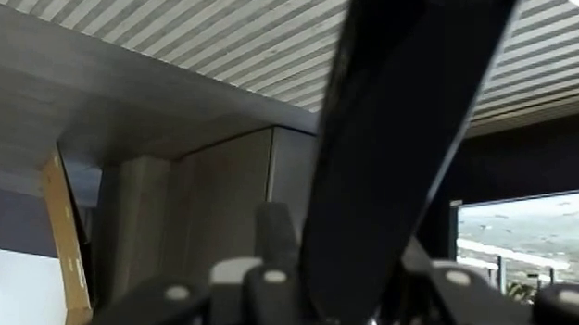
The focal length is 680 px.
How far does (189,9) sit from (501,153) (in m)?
1.461

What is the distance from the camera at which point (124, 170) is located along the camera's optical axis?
3.897 metres

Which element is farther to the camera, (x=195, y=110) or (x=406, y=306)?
(x=195, y=110)

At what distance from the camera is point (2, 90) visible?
2809 millimetres

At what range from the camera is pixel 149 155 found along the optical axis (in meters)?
3.659

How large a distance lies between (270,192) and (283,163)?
15.4 centimetres

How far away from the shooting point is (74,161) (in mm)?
3864

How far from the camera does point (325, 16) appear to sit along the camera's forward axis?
2069 mm

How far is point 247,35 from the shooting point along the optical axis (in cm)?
220.5

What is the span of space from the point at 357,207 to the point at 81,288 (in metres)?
3.899

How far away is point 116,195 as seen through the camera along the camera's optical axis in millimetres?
3933

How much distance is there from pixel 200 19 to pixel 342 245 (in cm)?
206.4

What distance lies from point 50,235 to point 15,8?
2.851m

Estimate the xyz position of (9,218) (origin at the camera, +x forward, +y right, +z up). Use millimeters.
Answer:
(4545, -1951, -393)

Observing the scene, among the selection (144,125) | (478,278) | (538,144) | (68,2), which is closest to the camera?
(478,278)

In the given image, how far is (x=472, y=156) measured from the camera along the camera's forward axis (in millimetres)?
2967

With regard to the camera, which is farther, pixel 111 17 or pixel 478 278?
pixel 111 17

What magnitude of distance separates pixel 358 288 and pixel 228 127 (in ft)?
9.779

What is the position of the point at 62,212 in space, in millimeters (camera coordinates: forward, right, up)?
(3841, -1326, -292)

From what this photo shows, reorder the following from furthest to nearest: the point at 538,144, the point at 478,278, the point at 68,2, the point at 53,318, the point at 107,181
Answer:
1. the point at 53,318
2. the point at 107,181
3. the point at 538,144
4. the point at 68,2
5. the point at 478,278

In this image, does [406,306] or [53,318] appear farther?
[53,318]

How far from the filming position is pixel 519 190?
273.4 centimetres

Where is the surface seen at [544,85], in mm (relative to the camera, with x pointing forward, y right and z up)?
(2399, 841, 255)
